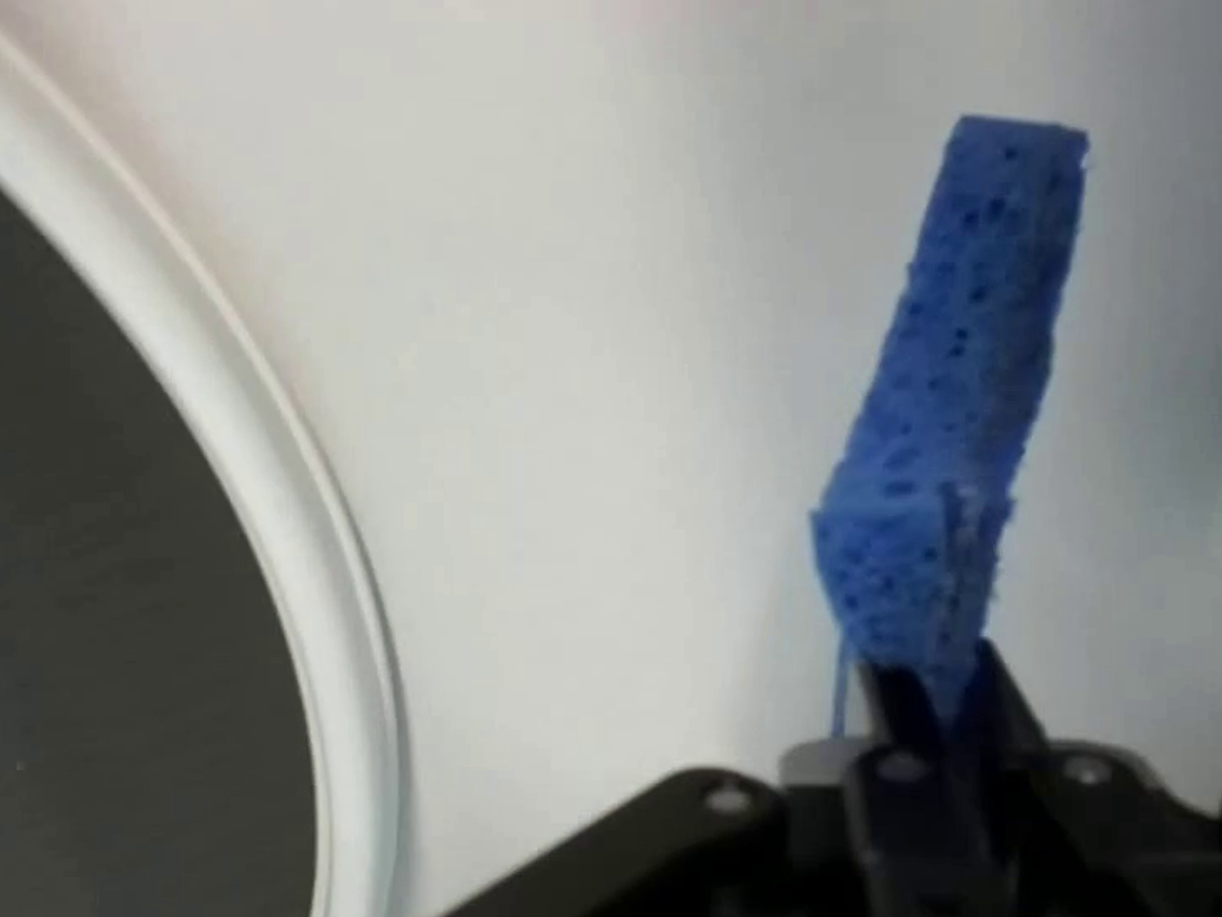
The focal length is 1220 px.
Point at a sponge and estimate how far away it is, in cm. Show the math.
Pixel: (959, 398)
Endpoints: (867, 392), (1030, 433)
Span in the image = √((1030 - 867)² + (433 - 392)²) = 168 px
True span ≈ 2.2 cm
Depth = focal length × true span / span in the image = 1220 × 2.2 / 168 = 16.0 cm
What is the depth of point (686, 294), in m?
0.28
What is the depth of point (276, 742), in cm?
28.0
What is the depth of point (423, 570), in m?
0.30
